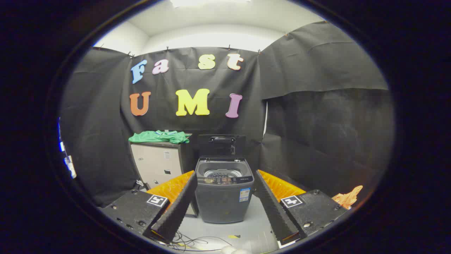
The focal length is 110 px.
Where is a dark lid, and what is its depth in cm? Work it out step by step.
Position in the image: (220, 145)
Edges: (199, 146), (244, 146)
Size in the image = 244 - 199 = 45 px
Real size ≈ 34.8 cm
Depth = focal length * real size / size in the image = 110 * 34.8 / 45 = 85.1 cm
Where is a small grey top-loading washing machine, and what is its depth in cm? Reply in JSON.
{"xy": [224, 201], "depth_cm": 58.4}
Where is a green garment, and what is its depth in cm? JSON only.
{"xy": [149, 136], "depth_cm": 61.9}
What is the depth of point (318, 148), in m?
0.586
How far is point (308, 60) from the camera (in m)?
0.500
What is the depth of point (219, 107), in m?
1.180
